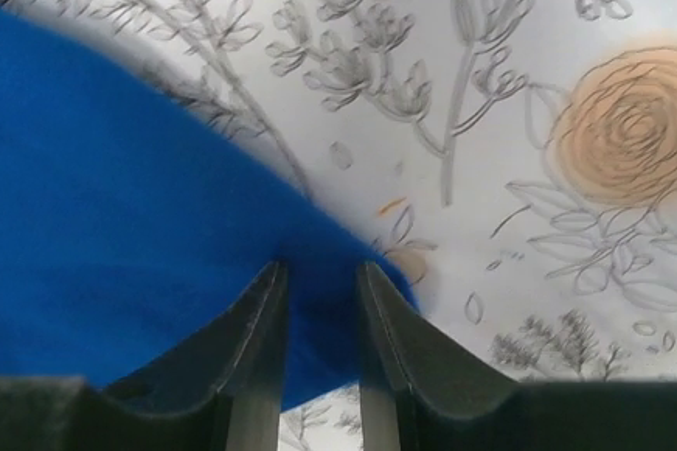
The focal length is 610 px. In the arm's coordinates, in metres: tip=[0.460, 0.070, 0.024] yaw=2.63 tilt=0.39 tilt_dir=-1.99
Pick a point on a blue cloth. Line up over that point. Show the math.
Blue cloth: pixel (38, 220)
Going straight down, the gripper lands at: (322, 263)
Gap right in the picture ≈ -0.067 m
Gap up in the picture ≈ 0.014 m
Picture right, in the arm's axes = (cos(yaw), sin(yaw)) = (cos(2.63), sin(2.63)) = (-0.872, 0.490)
Picture up, in the arm's axes = (-sin(yaw), cos(yaw)) = (-0.490, -0.872)
Move = gap right × picture right + gap up × picture up = -0.067 × (-0.872, 0.490) + 0.014 × (-0.490, -0.872) = (0.052, -0.045) m
New position = tip + move = (0.460, 0.070) + (0.052, -0.045) = (0.512, 0.025) m
Length of the move = √(0.052² + (-0.045)²) = 0.069 m
Lined up before the move (within 0.02 m)? 0.069 ≥ 0.02, so no
